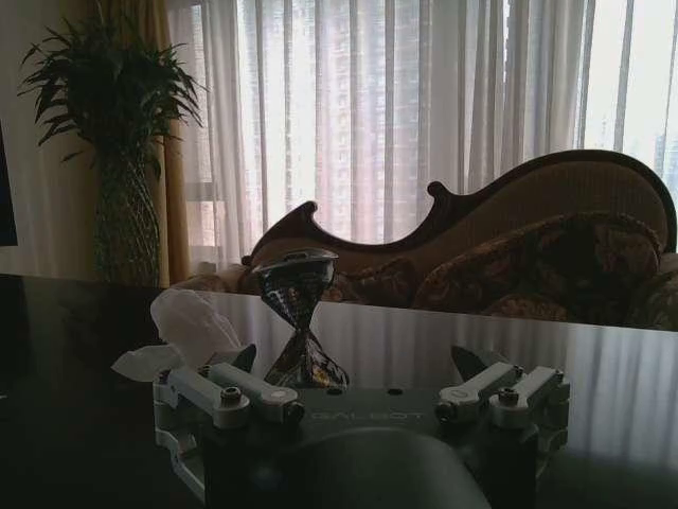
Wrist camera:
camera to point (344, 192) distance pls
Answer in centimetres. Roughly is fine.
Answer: 238 centimetres.
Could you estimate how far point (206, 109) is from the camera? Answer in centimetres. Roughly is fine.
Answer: 260 centimetres.
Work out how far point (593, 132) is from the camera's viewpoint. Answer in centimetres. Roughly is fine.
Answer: 196 centimetres.
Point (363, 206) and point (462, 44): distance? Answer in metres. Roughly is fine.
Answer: 0.96 metres.
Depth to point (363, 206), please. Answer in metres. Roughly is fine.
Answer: 2.36 metres.
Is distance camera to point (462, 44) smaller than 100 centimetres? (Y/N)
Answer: N.
